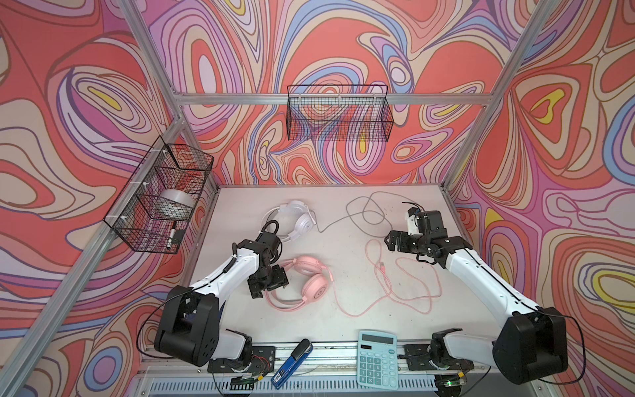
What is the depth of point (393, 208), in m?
1.158
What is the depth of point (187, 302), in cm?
47.0
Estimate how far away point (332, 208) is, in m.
1.142
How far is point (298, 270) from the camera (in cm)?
90.6
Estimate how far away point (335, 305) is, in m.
0.847
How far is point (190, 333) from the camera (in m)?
0.428
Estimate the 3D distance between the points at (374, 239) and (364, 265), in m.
0.142
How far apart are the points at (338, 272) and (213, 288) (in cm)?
55.5
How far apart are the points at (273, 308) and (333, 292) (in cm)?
21.2
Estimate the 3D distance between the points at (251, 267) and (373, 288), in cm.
50.4
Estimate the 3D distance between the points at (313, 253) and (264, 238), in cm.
31.0
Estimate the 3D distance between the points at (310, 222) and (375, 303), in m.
0.393
